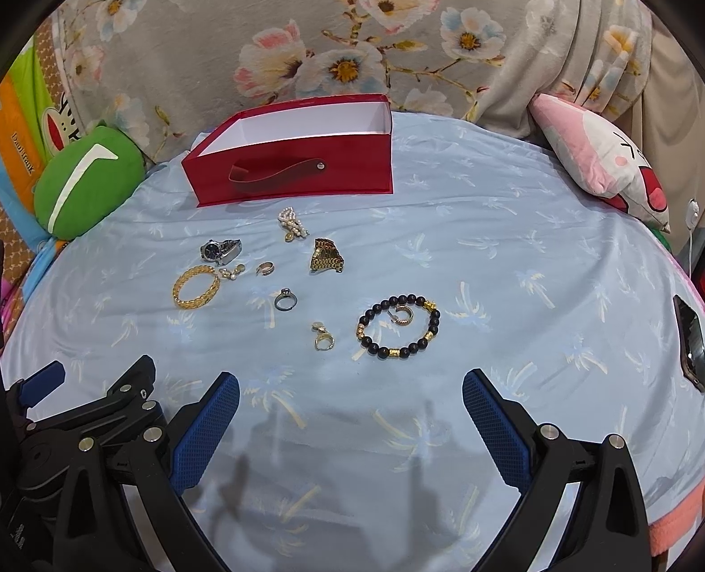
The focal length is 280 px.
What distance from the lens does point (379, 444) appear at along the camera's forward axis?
0.154 metres

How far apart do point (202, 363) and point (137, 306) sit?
0.466ft

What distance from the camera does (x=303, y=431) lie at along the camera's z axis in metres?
0.163

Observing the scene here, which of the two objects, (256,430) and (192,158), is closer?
(256,430)

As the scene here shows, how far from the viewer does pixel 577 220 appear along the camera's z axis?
337 millimetres

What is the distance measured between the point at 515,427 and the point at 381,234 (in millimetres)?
261

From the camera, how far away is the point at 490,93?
500 mm

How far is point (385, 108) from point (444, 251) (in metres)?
0.357

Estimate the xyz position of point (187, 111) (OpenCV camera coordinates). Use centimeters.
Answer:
(-41.4, -44.8, 50.8)

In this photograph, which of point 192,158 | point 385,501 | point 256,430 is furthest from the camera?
point 192,158

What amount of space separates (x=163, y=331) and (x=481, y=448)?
0.950ft

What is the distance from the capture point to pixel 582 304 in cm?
21.8

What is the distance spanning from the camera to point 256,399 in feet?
0.589

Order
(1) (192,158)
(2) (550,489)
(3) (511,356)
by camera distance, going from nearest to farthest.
1. (2) (550,489)
2. (3) (511,356)
3. (1) (192,158)

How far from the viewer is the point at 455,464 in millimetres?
139

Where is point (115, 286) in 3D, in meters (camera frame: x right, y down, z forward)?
(-0.331, -0.004, 0.284)

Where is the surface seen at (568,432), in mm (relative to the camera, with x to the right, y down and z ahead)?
(160, 105, 137)

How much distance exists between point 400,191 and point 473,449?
33.7cm

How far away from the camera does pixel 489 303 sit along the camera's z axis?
0.753 ft

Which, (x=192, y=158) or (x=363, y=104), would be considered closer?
(x=192, y=158)

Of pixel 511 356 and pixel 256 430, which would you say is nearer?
pixel 256 430

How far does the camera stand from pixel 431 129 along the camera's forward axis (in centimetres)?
52.4
